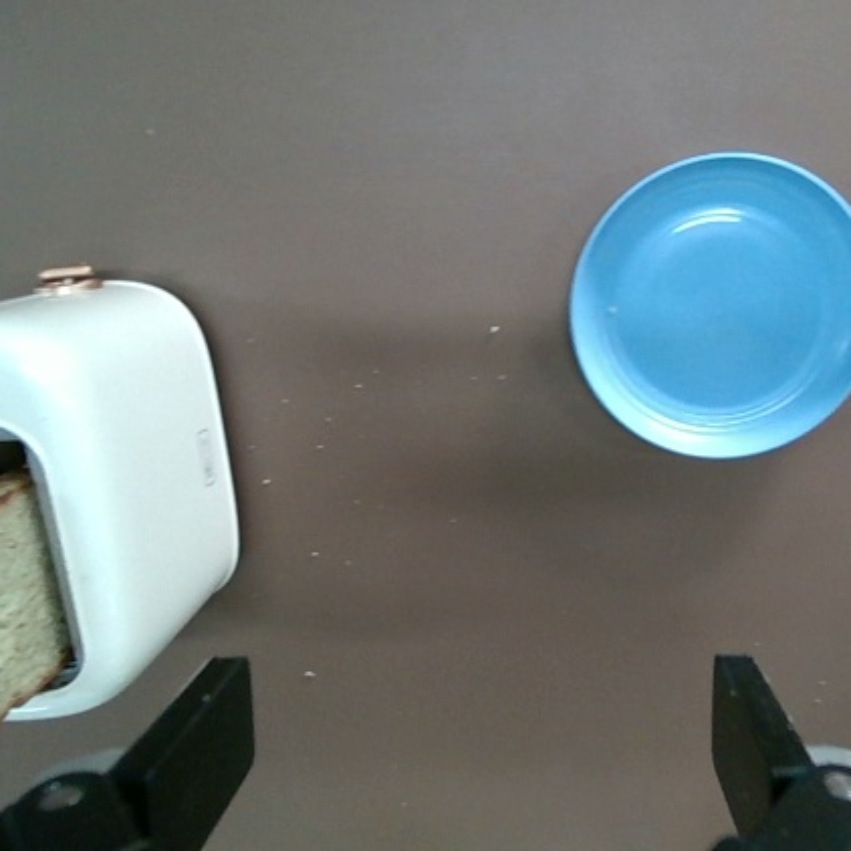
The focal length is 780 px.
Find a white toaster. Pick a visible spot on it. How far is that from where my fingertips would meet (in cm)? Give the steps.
Where the fingertips would meet: at (486, 670), depth ≈ 16.4 cm
White toaster: at (124, 470), depth ≈ 41.9 cm
Ahead = object depth - fingertip depth = 41.9 - 16.4 = 25.5 cm
Right of the fingertips ≈ -21.1 cm
Down from the fingertips ≈ -1.1 cm
Straight-line distance = √(ahead² + right² + down²) = √(25.5² + (-21.1)² + (-1.1)²) = 33.1 cm
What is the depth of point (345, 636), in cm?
58.8
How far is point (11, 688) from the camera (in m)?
0.384
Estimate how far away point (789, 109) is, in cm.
49.6
